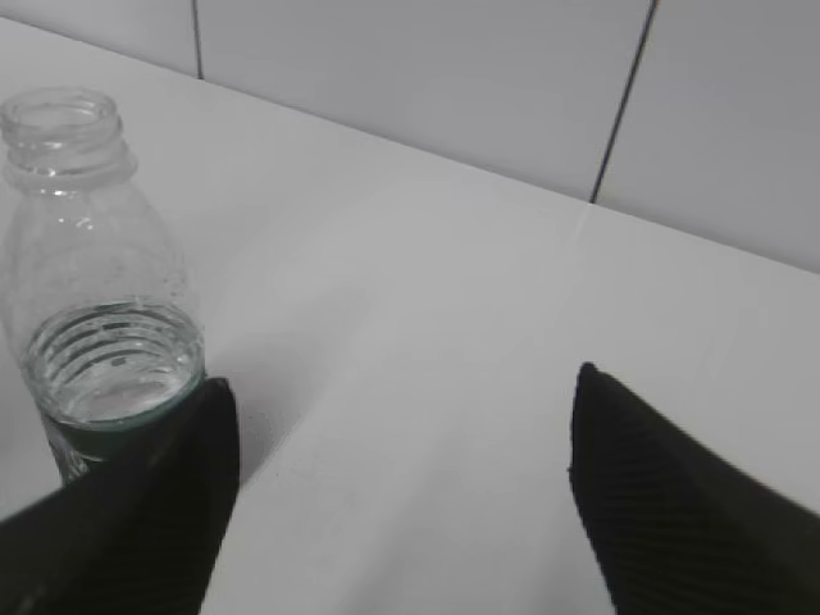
Along the tool axis, the bottle seen at (96, 309) sits beyond the tool tip by 8 cm.
Horizontally, the bottle seen at (96, 309) is offset from the gripper to the left.
